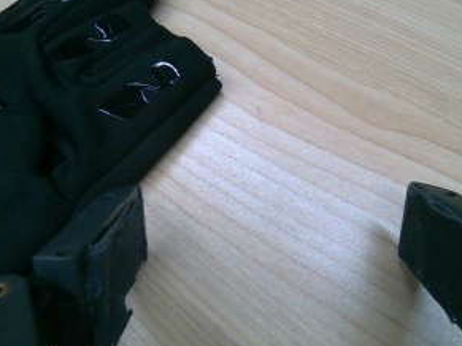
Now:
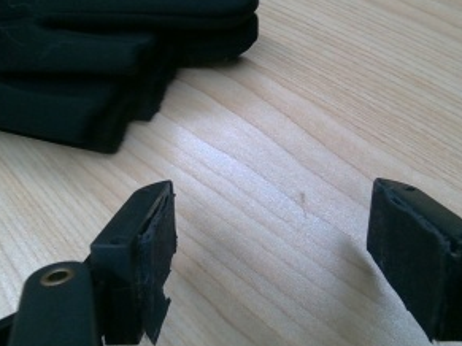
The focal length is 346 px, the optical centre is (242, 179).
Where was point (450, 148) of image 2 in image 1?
[394, 66]
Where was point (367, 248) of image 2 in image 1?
on the gripper
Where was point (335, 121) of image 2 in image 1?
[289, 47]
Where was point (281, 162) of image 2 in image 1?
[239, 83]
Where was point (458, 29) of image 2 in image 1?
out of view
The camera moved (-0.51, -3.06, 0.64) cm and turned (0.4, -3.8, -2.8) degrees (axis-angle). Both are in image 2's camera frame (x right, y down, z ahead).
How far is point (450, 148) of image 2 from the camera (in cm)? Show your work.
Match in image 1: (394, 66)
Lens distortion: small
With the camera's turn undone = (394, 66) rotated by (-0.4, 3.8, 2.8) degrees = (427, 73)
Parallax in y = 73 - 148 = -75 px
Pixels from centre = 73 - 179 = -106 px
Depth = (focal length · move down - pixels from centre · move ahead) / parallax = (346 · (-3.06) - (-106) · 0.64) / (-75) = (-1058.76 - (-67.84)) / (-75) = -990.92 / (-75) = 13.2 cm
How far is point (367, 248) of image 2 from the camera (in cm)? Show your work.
Match in image 1: it moves with the camera, so can't triangulate
Depth by eye ≈ 11.2 cm
